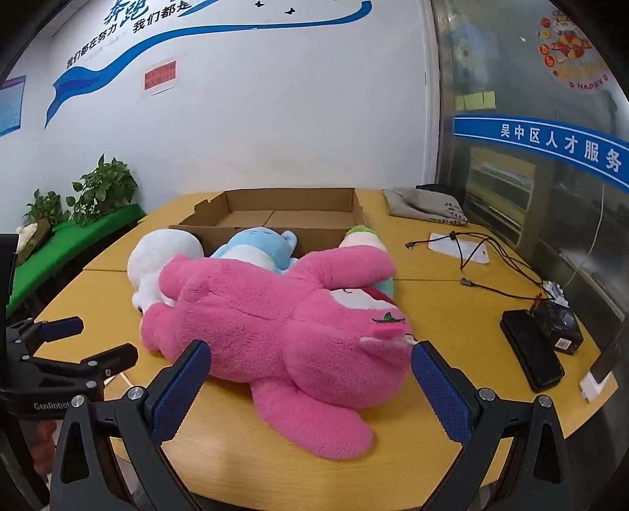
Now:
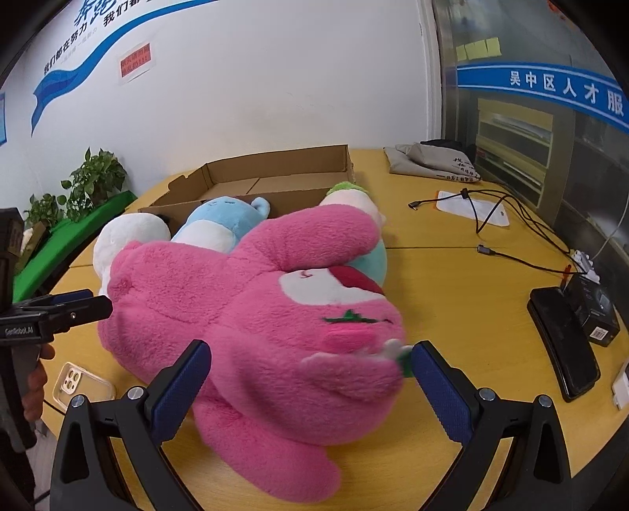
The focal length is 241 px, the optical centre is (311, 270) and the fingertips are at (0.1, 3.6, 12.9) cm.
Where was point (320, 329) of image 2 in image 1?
[367, 324]
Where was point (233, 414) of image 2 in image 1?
[292, 390]
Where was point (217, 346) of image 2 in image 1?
[296, 333]
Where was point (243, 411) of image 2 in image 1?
[304, 385]
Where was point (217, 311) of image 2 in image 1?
[291, 312]
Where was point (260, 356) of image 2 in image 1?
[333, 338]
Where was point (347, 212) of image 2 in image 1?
[374, 252]
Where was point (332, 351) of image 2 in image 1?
[377, 337]
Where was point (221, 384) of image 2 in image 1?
[295, 362]
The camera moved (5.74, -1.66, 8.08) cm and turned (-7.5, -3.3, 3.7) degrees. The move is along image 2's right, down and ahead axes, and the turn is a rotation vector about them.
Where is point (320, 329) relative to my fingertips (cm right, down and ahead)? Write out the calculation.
Same point in image 1: (367, 324)
Lens distortion: small
Without the rotation = (367, 324) rotated by (7.5, 3.3, -3.7) degrees = (383, 288)
Parallax in x = 383 - 320 = 63 px
Pixels from centre = 383 - 311 = 72 px
Depth = (focal length * move right - pixels from centre * move ahead) / parallax = (241 * 5.74 - 72 * 8.08) / 63 = (1383.34 - 581.76) / 63 = 801.58 / 63 = 12.7 cm
Right of the camera = (x - centre x) * depth / focal length = (320 - 311) * 12.7 / 241 = 0.5 cm
Down from the camera = (y - centre y) * depth / focal length = (329 - 270) * 12.7 / 241 = 3.1 cm
From the fingertips = (right, down, depth) - fingertips = (0.5, 3.1, 12.7) - (0.1, 3.6, 12.9) = (0.4, -0.5, -0.2) cm
Between the fingers? yes
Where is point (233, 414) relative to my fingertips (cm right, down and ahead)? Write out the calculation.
Same point in image 1: (292, 390)
Lens distortion: too large to triangulate
Depth by eye: about 14.8 cm
Right of the camera: about -5.8 cm
Down from the camera: about 10.6 cm
From the fingertips = (right, down, depth) - fingertips = (-5.8, 10.6, 14.8) - (0.1, 3.6, 12.9) = (-5.9, 7.0, 1.9) cm
Between the fingers? no
